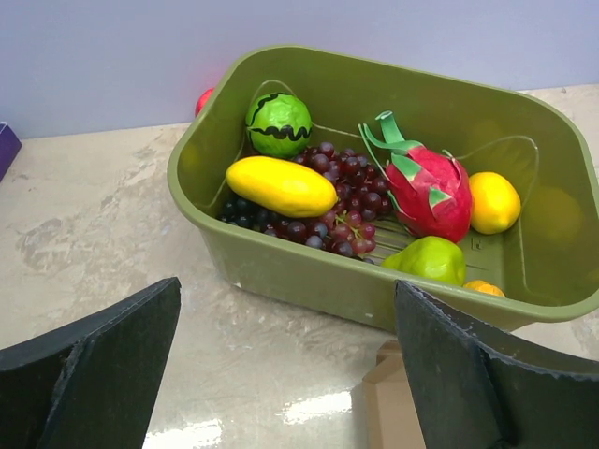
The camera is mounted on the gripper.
the depth at the cardboard at (394, 426)? [cm]
36.1 centimetres.
State the distance between the gripper fingertips and the green fruit bin at (502, 131). [cm]
40.5 centimetres.
